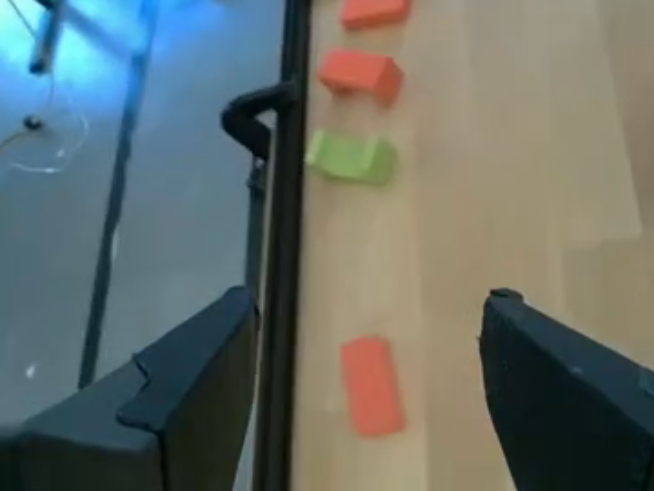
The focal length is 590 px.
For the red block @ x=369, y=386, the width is 3.7cm.
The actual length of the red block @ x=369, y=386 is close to 6.4cm.
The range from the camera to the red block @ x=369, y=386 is 38.9cm.
